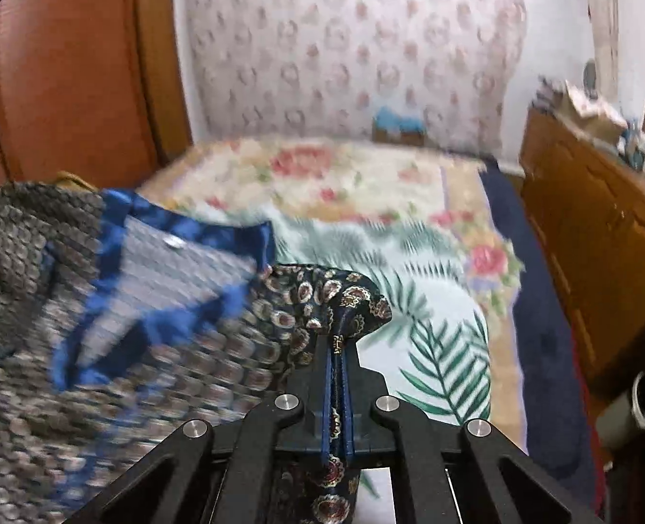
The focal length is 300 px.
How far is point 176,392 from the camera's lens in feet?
0.526

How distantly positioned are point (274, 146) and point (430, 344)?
124.3 cm

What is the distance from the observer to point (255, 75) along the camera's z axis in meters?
1.659

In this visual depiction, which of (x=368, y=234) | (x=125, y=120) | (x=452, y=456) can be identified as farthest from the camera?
(x=125, y=120)

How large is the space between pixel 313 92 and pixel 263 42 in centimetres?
49.4

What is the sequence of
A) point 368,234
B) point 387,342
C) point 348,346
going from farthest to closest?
point 368,234
point 387,342
point 348,346

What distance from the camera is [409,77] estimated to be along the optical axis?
147.6 cm

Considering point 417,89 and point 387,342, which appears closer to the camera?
point 387,342

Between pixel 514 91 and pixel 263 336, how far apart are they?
78.95 inches

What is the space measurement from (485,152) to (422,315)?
6.157ft

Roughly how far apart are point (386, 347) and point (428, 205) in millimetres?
723

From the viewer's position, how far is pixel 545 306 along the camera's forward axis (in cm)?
50.6

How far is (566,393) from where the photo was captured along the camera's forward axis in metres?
0.349

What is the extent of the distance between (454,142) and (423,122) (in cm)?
23.1

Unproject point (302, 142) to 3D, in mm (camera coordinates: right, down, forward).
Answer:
(-95, -544, 1270)

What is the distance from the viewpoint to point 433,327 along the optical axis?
19.9 centimetres

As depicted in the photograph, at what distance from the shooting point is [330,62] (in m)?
1.524

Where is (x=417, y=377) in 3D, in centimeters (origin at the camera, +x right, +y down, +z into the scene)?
(6.0, 7.3, 17.1)

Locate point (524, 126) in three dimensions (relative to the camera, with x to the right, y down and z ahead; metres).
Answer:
(1.300, -0.893, 1.442)

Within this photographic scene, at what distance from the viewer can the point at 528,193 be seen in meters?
1.467

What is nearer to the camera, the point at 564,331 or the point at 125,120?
the point at 564,331

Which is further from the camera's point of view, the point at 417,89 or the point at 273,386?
the point at 417,89

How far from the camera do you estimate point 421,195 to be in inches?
34.39
